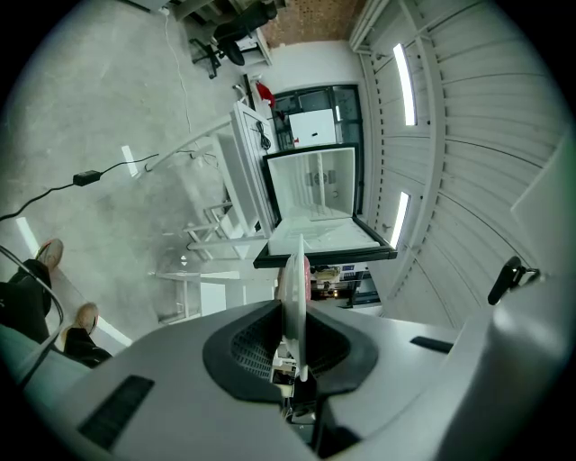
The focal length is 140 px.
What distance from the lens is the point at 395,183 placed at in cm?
236.9

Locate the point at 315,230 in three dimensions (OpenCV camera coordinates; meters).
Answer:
(0.136, 0.001, 0.657)

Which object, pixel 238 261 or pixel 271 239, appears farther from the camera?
pixel 238 261

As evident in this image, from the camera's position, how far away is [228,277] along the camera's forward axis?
796mm

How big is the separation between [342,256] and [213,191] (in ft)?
4.62

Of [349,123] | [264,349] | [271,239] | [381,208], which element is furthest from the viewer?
[381,208]

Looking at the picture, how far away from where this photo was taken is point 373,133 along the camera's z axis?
2511 millimetres

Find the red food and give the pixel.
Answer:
(306, 275)

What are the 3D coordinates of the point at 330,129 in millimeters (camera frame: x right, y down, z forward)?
(894, -2093, 2384)

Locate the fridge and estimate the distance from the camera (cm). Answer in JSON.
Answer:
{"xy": [313, 184], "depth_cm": 86.0}

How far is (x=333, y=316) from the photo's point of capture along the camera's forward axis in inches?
2.85

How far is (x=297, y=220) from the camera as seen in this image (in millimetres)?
728

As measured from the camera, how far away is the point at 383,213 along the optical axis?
10.110 feet

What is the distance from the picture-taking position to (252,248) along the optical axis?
112.5cm

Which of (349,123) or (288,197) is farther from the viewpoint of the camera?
(349,123)

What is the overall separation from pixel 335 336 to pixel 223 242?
0.95m

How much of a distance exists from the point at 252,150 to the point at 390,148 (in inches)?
126.55

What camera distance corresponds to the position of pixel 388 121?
199.8cm

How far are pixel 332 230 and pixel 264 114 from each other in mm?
3093
